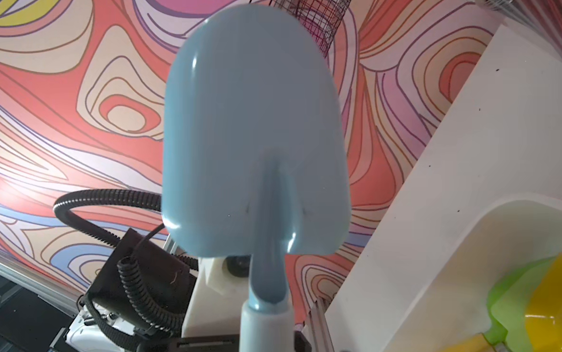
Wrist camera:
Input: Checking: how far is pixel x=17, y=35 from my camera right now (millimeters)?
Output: Looks like 629 millimeters.
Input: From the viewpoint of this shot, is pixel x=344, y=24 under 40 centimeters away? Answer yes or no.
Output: no
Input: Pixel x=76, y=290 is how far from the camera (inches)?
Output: I'd say 29.1 inches.
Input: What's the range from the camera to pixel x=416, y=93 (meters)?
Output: 0.695 meters.
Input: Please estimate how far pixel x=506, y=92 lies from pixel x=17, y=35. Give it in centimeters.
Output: Roughly 89.9 centimeters.
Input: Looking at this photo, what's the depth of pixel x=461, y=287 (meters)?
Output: 0.351 meters from the camera.
